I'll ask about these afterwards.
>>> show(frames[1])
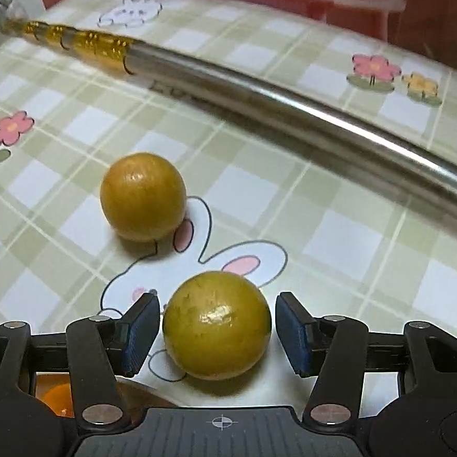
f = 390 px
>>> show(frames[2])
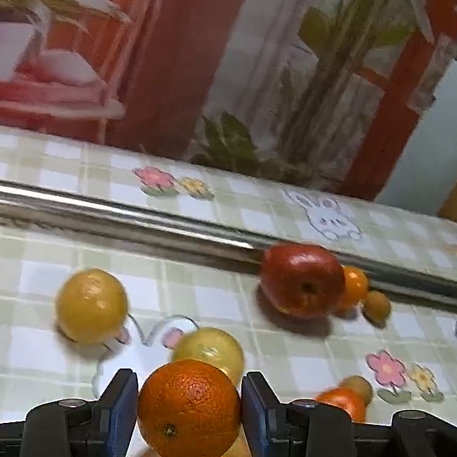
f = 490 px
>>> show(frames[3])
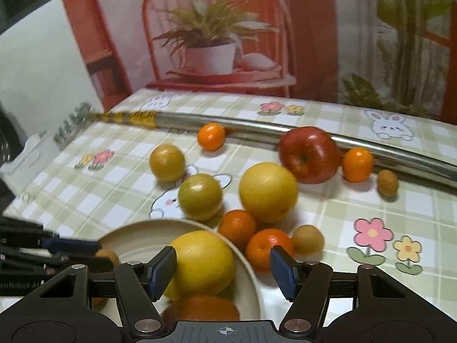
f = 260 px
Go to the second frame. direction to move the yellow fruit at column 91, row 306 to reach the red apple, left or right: right
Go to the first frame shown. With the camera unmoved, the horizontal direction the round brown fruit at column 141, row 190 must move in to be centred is right.
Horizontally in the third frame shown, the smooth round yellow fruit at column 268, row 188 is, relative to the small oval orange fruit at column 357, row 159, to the left.
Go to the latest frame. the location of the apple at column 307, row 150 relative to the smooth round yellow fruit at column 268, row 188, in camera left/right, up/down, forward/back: 2 in to the right, 2 in up and 1 in forward
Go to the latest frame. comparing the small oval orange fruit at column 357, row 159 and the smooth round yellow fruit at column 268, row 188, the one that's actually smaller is the small oval orange fruit.
